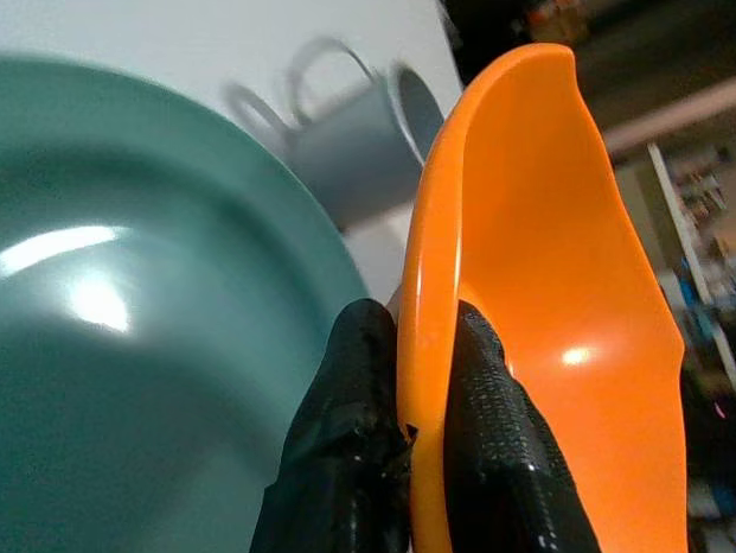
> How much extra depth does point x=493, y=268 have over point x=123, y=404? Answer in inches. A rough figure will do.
2 inches
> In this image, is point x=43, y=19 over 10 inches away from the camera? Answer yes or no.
no
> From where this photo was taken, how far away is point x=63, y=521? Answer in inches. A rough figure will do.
5 inches
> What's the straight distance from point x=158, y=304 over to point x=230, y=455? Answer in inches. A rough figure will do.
2 inches
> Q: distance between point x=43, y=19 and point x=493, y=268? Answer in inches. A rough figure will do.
7 inches
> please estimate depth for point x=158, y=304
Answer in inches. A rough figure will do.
6 inches
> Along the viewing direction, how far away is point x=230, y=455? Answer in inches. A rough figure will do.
7 inches
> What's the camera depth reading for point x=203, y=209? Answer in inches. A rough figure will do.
7 inches
